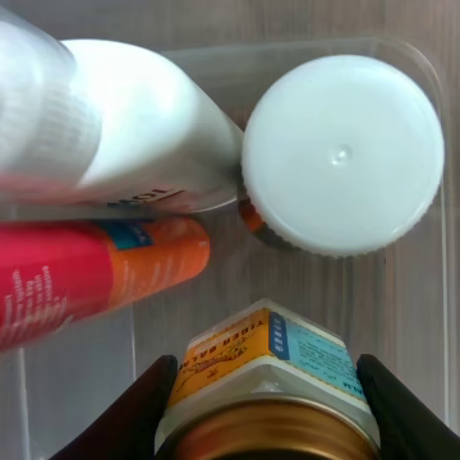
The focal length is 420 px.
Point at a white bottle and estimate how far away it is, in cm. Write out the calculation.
Position in the image: (73, 123)
Edge pixels: (39, 202), (55, 42)
Apparent span = sqrt((55 - 39)^2 + (202 - 42)^2) = 161 px
Physical span: about 3.1 cm
Distance = focal length * physical span / apparent span = 420 * 3.1 / 161 = 8.1 cm
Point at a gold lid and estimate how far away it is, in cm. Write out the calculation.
Position in the image: (258, 428)
Edge pixels: (182, 429), (359, 429)
Apparent span = 359 - 182 = 177 px
Physical span: about 2.9 cm
Distance = focal length * physical span / apparent span = 420 * 2.9 / 177 = 6.9 cm
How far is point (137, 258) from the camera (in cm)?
12.0
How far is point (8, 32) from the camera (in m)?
0.068
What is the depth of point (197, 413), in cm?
6.8
